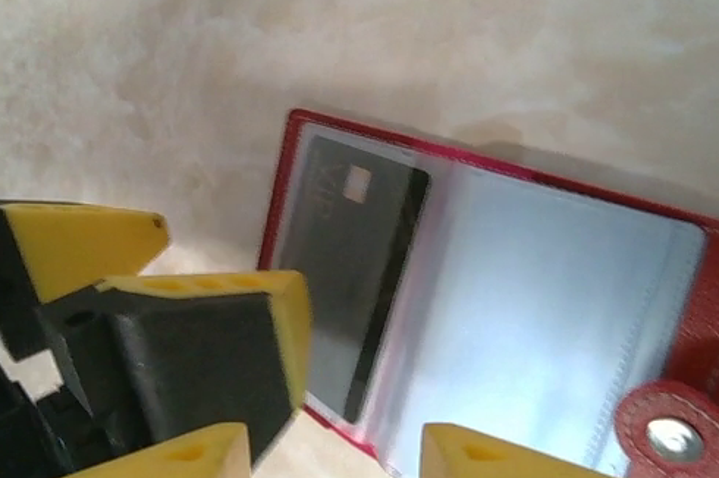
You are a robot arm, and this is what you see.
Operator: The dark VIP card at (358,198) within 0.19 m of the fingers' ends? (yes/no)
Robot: Yes.
